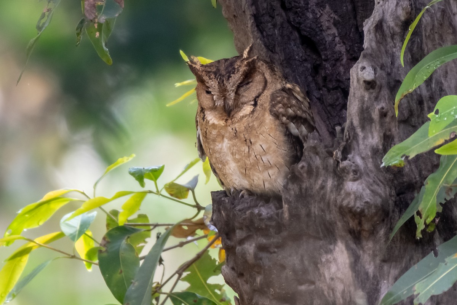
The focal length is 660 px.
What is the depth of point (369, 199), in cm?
62.4
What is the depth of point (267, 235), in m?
0.68
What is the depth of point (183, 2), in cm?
118.7
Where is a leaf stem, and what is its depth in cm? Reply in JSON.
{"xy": [61, 252], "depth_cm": 82.6}
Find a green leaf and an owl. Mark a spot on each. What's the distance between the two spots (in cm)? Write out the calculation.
Green leaf: at (37, 212), depth ≈ 85.2 cm
Owl: at (249, 123), depth ≈ 83.1 cm
Difference across the image ≈ 29.4 cm
Depth difference = 85.2 − 83.1 = 2.1 cm
Total distance = √(difference across the image² + depth difference²) = √(29.4² + 2.1²) = 29.5 cm
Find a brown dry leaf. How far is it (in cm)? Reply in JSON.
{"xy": [188, 228], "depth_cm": 90.3}
